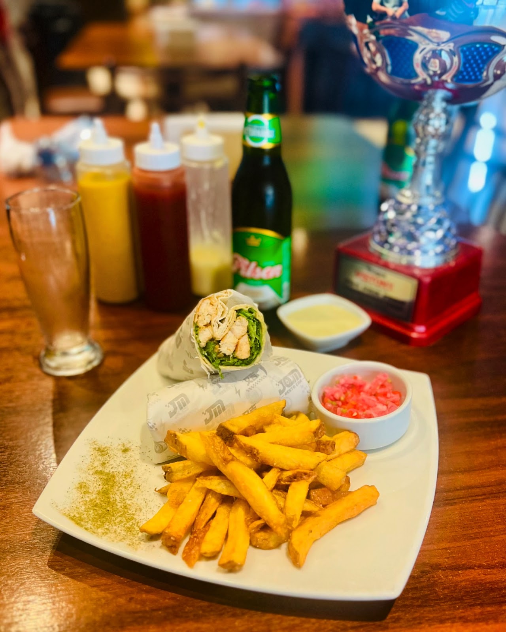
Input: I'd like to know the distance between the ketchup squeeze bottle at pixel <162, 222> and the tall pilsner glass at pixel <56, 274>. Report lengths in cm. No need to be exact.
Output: 12 centimetres
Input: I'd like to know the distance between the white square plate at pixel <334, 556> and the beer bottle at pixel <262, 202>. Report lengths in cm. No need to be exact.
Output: 36 centimetres
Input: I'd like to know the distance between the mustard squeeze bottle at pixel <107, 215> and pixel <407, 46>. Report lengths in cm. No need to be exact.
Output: 32 centimetres
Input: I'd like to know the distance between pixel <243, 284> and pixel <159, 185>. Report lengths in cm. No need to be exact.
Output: 12 centimetres
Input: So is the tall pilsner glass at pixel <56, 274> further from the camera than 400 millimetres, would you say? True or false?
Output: true
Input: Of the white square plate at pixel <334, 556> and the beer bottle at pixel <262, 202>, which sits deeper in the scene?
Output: the beer bottle
